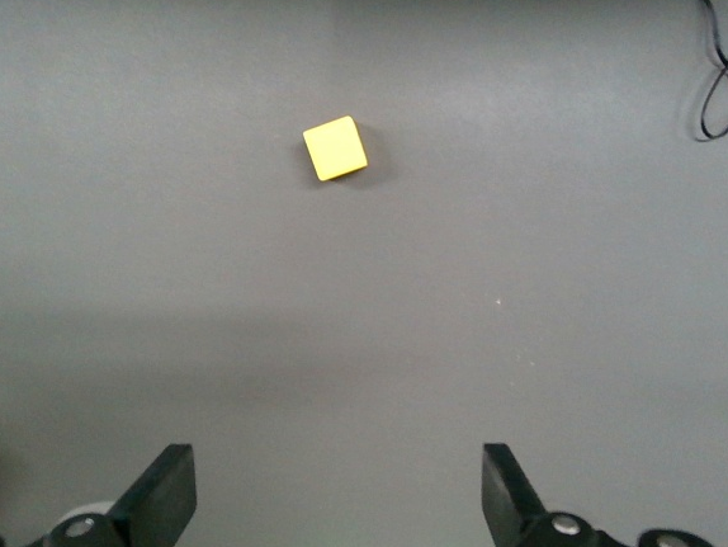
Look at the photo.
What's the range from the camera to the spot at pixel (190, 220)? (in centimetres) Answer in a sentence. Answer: The spot at pixel (190, 220) has a depth from the camera of 56.0 cm.
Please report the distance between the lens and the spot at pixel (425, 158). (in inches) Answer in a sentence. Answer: Along the camera's viewing axis, the spot at pixel (425, 158) is 21.1 in out.
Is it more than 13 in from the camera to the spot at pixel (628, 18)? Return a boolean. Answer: True
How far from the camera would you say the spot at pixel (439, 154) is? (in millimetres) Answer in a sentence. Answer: Looking through the camera, the spot at pixel (439, 154) is about 535 mm away.
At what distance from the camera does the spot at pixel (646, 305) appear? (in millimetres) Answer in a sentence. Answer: From where the picture was taken, the spot at pixel (646, 305) is about 558 mm away.
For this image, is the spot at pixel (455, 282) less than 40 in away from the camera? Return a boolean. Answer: True
